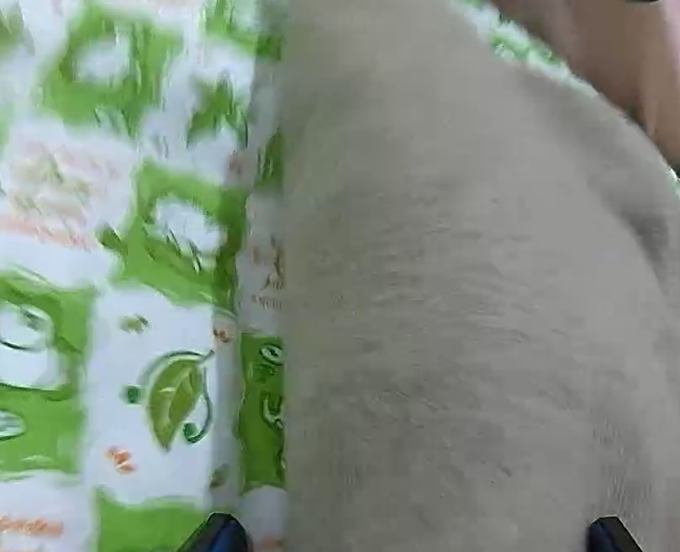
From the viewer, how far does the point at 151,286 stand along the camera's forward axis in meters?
0.13

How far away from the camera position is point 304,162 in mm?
138

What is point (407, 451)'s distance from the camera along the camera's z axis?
92mm

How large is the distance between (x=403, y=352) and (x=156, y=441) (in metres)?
0.06

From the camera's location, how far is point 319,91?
145 millimetres

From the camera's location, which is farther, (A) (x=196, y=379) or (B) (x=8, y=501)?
(A) (x=196, y=379)

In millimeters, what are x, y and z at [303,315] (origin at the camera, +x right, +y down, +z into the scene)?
(-8, 9, 118)

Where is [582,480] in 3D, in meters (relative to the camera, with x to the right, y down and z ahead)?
(0.053, 0.043, 0.097)

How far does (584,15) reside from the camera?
0.33m

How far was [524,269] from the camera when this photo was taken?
11.4cm

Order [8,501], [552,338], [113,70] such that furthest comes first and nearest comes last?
[113,70], [552,338], [8,501]

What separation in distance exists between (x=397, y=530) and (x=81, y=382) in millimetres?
75

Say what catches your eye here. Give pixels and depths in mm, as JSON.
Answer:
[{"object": "green-and-white patterned sheet", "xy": [4, 239], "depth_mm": 105}, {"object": "beige fleece garment", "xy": [466, 365], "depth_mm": 100}]

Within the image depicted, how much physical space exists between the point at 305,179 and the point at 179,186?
1.55 inches

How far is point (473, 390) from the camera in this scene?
3.85 inches

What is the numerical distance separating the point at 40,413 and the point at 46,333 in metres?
0.02

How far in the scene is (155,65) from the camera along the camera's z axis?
146mm

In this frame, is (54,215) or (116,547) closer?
(116,547)
